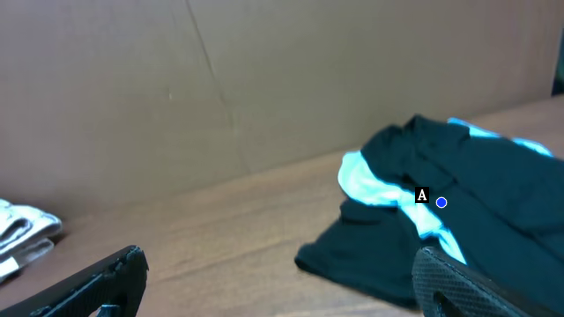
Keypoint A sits 0.336 meters from the camera.
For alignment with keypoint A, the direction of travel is right.
